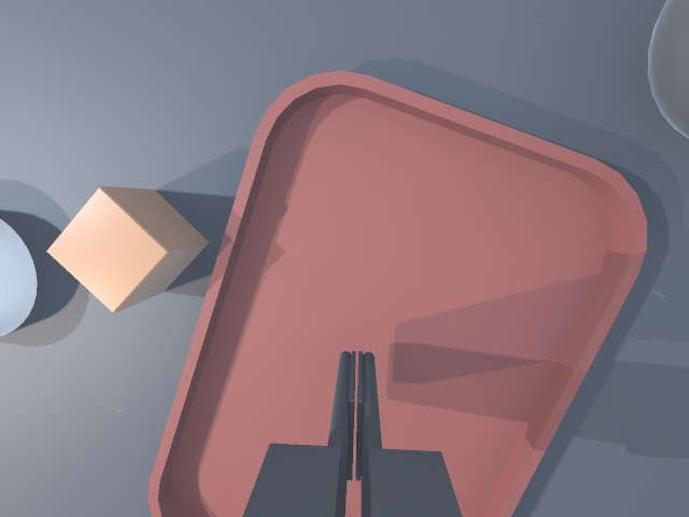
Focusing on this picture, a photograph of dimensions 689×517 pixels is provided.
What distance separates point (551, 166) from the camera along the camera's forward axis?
11.8 centimetres

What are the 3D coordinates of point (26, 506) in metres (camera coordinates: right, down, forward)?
(-0.144, 0.112, 0.158)

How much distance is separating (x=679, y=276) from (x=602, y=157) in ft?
0.169

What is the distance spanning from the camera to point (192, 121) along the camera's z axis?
0.127m

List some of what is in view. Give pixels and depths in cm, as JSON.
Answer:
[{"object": "tray", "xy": [404, 277], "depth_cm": 12.8}, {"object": "block", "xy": [127, 246], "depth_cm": 10.7}]

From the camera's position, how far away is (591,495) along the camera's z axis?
0.460 ft

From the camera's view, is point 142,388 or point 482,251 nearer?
point 482,251

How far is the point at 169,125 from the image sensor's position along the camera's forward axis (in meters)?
0.128

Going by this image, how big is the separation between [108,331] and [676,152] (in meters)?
0.220

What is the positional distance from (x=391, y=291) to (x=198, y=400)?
3.51 inches

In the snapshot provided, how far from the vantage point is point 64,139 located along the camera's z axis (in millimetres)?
131

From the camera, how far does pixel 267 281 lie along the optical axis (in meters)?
0.132

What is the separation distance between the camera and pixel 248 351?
0.448 ft

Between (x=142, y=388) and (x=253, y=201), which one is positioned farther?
(x=142, y=388)

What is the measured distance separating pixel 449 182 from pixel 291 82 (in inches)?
2.59

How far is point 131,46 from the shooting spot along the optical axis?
12.4 cm

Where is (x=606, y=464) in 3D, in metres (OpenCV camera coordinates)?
(0.103, 0.081, 0.138)
